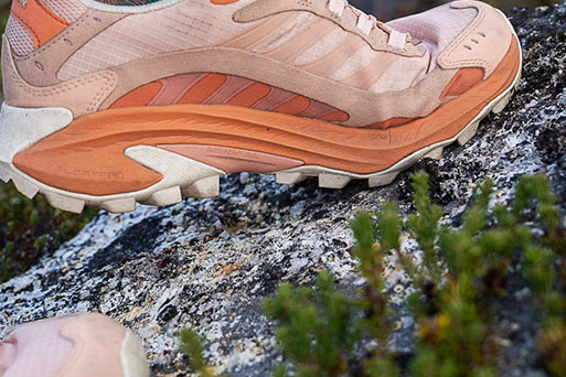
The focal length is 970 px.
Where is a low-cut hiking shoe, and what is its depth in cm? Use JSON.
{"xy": [234, 78], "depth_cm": 49.7}
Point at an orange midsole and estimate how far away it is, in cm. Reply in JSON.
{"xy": [239, 130], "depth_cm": 50.3}
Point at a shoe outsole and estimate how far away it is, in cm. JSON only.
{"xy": [184, 168], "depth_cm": 49.9}
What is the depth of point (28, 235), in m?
0.657
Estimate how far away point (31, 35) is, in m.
0.482
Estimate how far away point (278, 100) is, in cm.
50.1
